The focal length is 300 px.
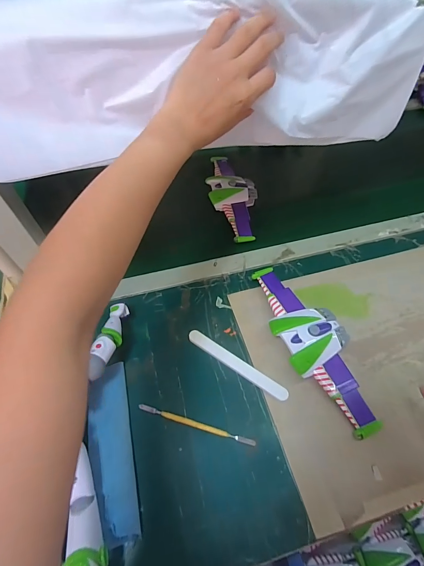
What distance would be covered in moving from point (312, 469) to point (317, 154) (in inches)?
42.29

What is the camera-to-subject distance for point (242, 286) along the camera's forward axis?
1.811ft

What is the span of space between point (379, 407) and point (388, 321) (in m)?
0.155

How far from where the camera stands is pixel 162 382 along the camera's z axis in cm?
45.2

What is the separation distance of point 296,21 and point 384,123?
18.0cm

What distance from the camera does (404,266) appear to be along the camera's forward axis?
0.550 m

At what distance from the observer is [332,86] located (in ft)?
1.092

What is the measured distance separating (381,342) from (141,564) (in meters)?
0.443

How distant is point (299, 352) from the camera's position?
1.436ft

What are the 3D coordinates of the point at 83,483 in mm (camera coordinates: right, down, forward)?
(-151, 236, 353)

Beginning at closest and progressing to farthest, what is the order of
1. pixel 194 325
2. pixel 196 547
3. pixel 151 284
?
pixel 196 547 → pixel 194 325 → pixel 151 284

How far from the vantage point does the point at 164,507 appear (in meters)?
0.369

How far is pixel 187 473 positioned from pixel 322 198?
3.633 feet

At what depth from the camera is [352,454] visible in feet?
1.288

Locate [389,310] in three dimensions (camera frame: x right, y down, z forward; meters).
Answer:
(0.306, 0.048, 0.518)

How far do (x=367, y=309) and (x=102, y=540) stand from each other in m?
0.497

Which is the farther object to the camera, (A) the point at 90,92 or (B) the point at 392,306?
(B) the point at 392,306

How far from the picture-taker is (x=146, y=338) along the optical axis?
49.2 cm

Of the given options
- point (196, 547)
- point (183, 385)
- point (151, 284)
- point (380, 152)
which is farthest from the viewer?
point (380, 152)

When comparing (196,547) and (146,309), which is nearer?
(196,547)

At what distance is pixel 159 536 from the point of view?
1.163ft

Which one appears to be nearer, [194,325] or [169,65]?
[169,65]

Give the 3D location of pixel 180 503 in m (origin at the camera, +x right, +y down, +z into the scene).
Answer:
(-0.039, 0.272, 0.371)
